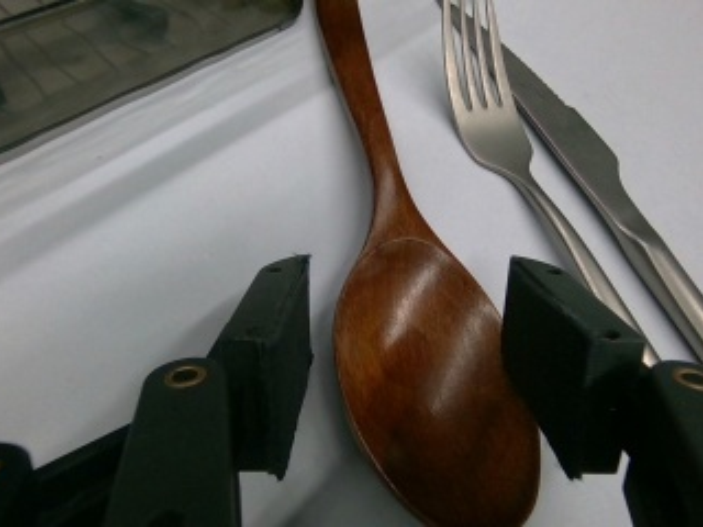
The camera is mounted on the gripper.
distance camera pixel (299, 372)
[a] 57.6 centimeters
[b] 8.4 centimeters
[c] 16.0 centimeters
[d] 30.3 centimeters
b
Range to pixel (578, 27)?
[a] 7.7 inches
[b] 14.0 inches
a
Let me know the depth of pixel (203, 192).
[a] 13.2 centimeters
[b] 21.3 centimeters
a
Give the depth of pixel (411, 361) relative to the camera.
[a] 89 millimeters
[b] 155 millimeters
a
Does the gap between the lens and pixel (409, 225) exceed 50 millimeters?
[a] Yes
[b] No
a
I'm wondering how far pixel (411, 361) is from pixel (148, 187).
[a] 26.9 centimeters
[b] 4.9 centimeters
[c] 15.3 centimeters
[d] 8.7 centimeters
d
